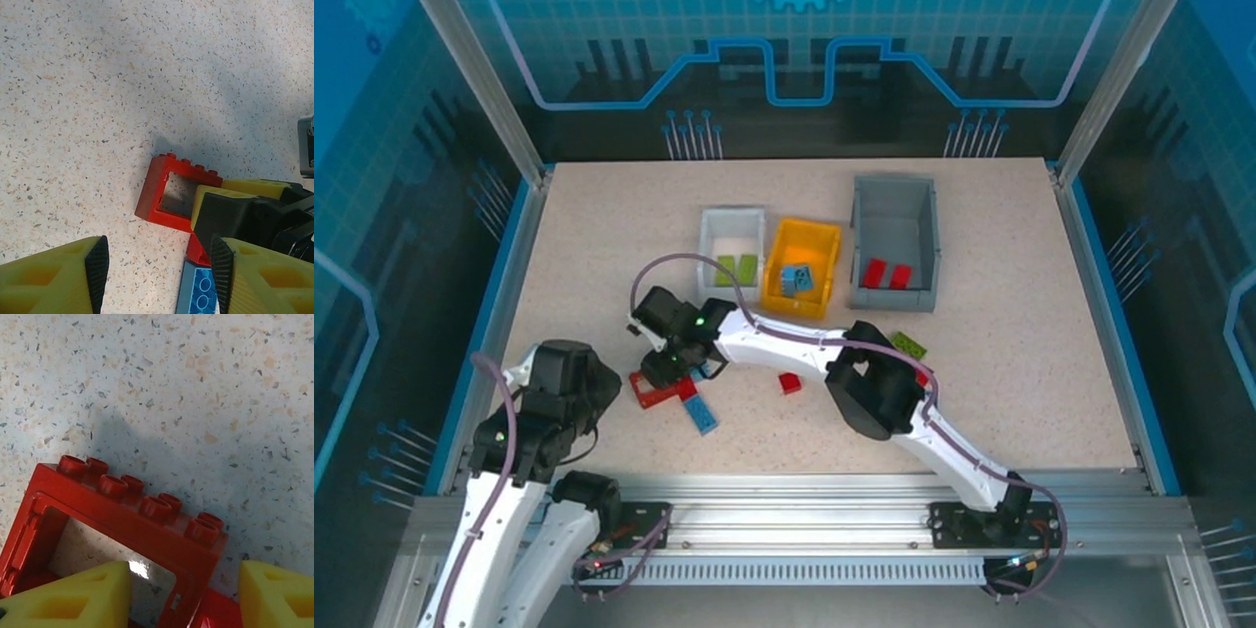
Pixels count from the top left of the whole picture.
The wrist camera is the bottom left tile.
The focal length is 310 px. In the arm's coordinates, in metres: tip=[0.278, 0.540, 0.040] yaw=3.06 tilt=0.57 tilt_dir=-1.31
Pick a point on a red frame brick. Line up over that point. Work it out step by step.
Red frame brick: at (123, 505)
Going straight down, the gripper lands at: (184, 575)
Error right in the picture ≈ -0.017 m
Error up in the picture ≈ 0.021 m
Picture right, in the arm's axes = (cos(yaw), sin(yaw)) = (cos(3.06), sin(3.06)) = (-0.997, 0.082)
Picture up, in the arm's axes = (-sin(yaw), cos(yaw)) = (-0.082, -0.997)
Move = error right * picture right + error up * picture up = -0.017 * (-0.997, 0.082) + 0.021 * (-0.082, -0.997) = (0.015, -0.022) m
Goal = tip + move = (0.278, 0.540) + (0.015, -0.022) = (0.293, 0.518) m
Distance to move = sqrt(0.015^2 + (-0.022)^2) = 0.027 m
Lined up before moving (within 0.02 m)? 0.027 >= 0.02, so no
